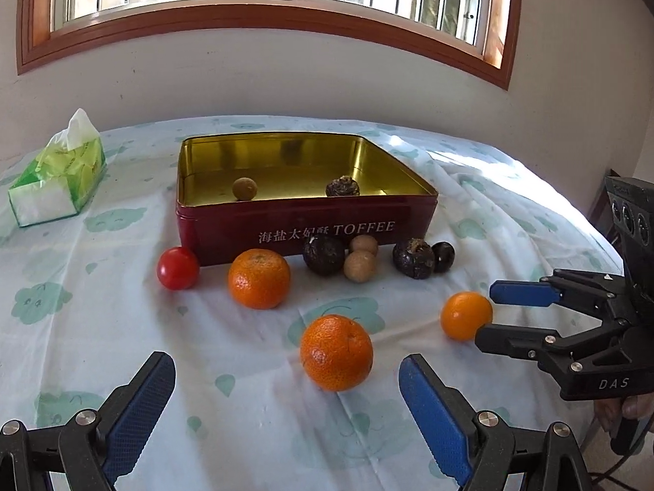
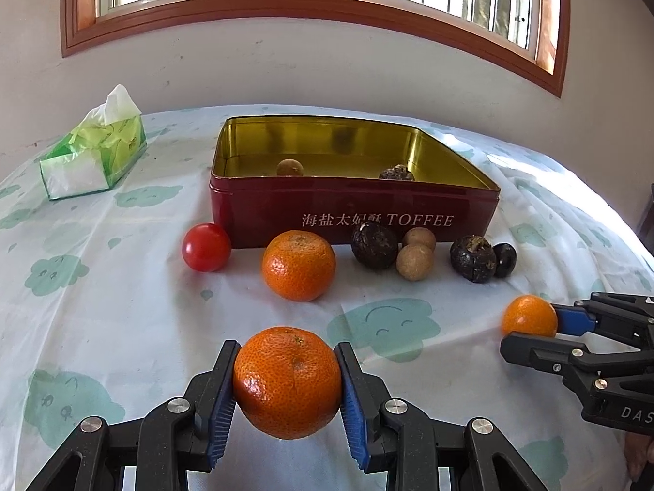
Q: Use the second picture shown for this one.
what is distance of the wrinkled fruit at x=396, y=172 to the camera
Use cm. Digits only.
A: 26
